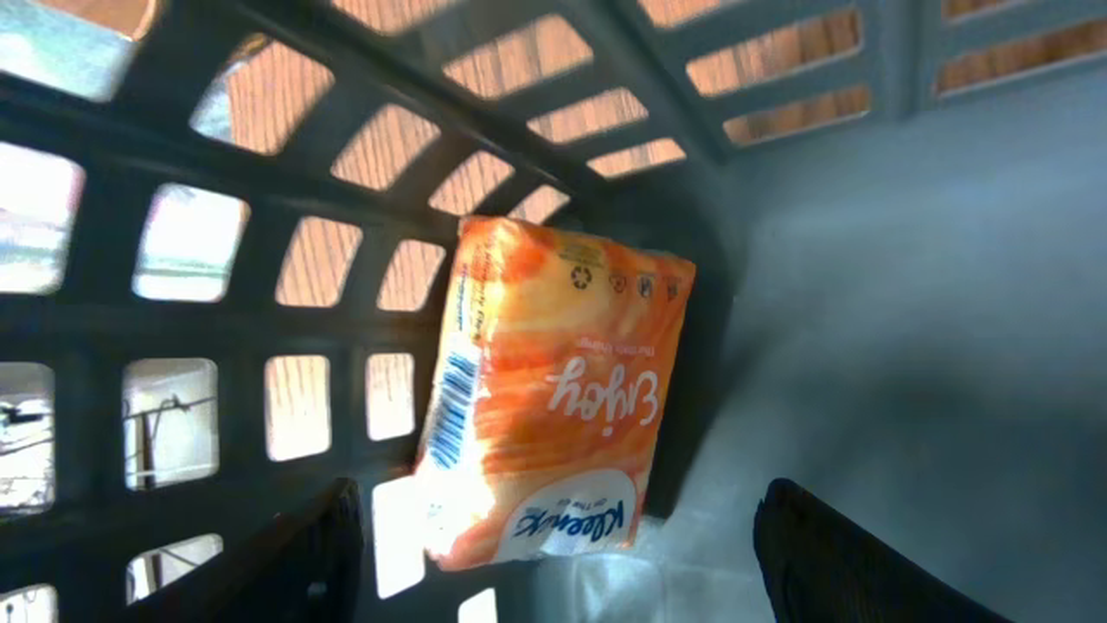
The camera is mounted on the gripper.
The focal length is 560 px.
Which vertical direction in the frame gets the barcode over to the orange box at pixel (x=563, y=317)?
Up
In this gripper camera view, is the orange box at pixel (x=563, y=317) too wide to fit between fingers that open to 90 millimeters? Answer yes or no.
No
